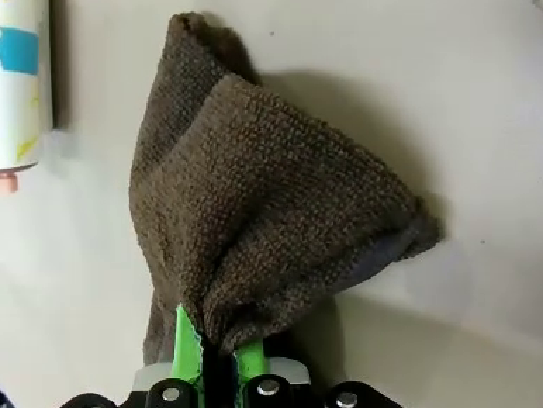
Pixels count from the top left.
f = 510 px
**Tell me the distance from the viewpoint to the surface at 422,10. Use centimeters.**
13.1 centimeters from the camera.

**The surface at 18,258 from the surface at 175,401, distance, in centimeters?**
It comes to 33.1 centimeters.

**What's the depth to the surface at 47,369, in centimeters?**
38.2 centimeters.

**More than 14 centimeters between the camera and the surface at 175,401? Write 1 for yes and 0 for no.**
0

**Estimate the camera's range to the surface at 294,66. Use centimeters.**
Somewhere near 16.4 centimeters.

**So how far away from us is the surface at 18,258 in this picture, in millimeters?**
Its depth is about 373 millimeters.

